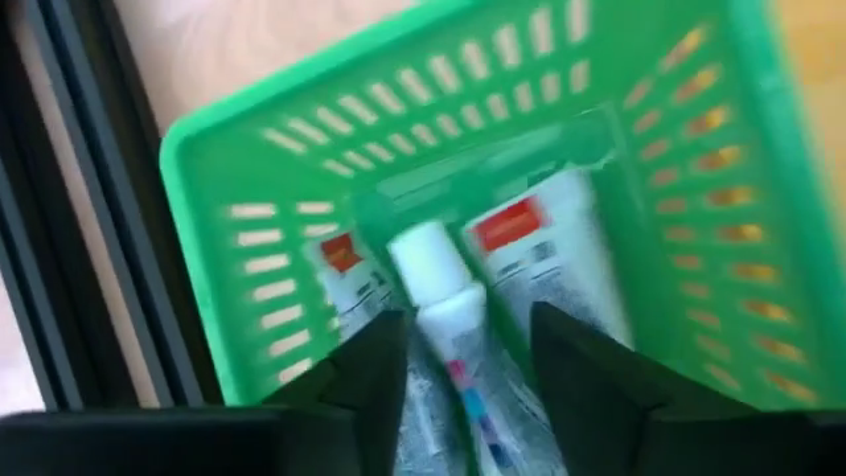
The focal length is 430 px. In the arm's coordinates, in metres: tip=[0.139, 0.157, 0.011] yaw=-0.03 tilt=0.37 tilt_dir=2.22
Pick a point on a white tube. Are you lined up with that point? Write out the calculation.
White tube: pixel (450, 311)
Where the gripper would land: (470, 311)
Error right in the picture ≈ -0.006 m
Error up in the picture ≈ 0.000 m
Picture right, in the arm's axes = (cos(yaw), sin(yaw)) = (cos(-0.03), sin(-0.03)) = (1.000, -0.030)
Picture up, in the arm's axes = (-sin(yaw), cos(yaw)) = (0.030, 1.000)
Move = error right · picture right + error up · picture up = -0.006 · (1.000, -0.030) + 0.000 · (0.030, 1.000) = (-0.006, 0.000) m
Goal = tip + move = (0.139, 0.157) + (-0.006, 0.000) = (0.133, 0.157) m
Distance to move = √((-0.006)² + 0.000²) = 0.006 m
Lined up (within 0.02 m)? 0.006 < 0.02, so yes
